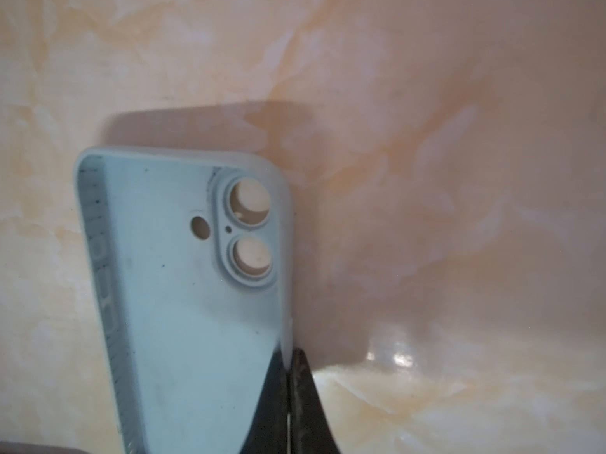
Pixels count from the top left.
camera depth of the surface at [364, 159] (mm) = 74
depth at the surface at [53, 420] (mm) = 132
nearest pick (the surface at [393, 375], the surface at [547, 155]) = surface at [547, 155]
